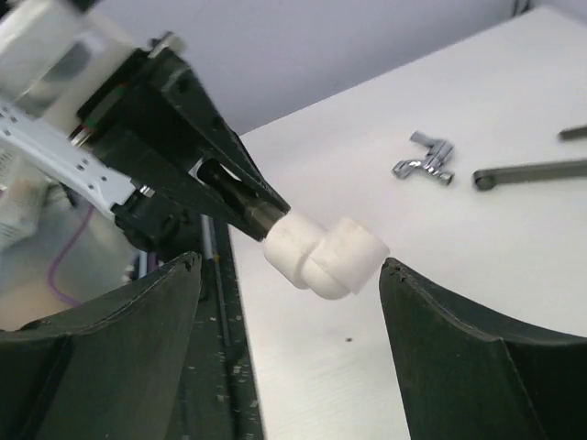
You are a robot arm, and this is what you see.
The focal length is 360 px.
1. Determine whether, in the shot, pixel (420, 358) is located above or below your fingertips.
Below.
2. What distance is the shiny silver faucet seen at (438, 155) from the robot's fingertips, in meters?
Roughly 0.436 meters.
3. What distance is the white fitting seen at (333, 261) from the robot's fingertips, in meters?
Roughly 0.043 meters.
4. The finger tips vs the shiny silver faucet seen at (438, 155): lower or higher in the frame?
Lower.
